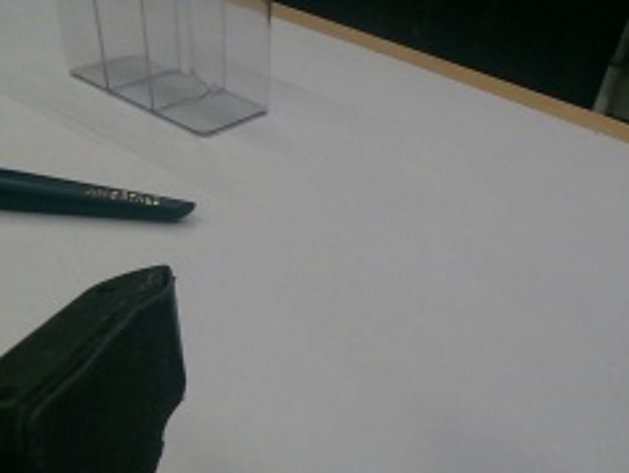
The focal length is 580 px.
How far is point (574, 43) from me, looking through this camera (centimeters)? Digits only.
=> 167.4
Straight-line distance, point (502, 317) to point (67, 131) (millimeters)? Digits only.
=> 257
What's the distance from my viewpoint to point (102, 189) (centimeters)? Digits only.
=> 27.2
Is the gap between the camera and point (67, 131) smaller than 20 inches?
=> yes
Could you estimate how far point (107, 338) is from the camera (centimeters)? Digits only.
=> 7.3
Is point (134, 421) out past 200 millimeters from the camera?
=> no
